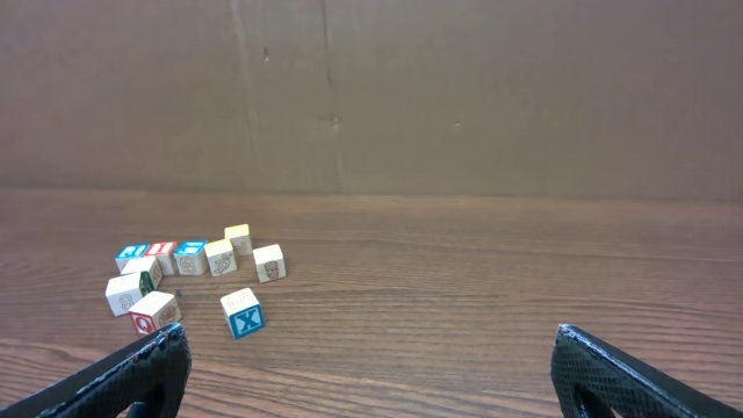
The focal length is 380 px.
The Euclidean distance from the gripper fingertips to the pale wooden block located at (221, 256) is 39.0 centimeters.
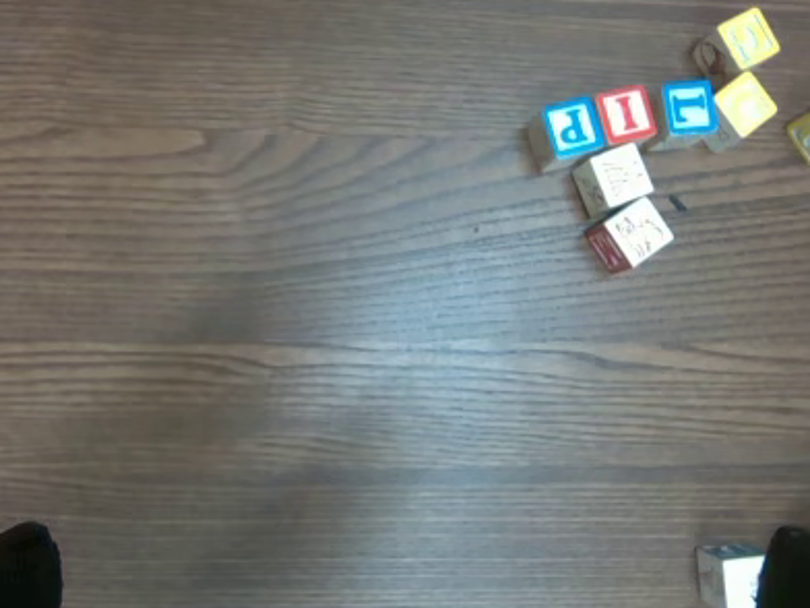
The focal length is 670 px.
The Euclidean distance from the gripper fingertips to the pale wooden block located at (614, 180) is 32.8 centimeters.
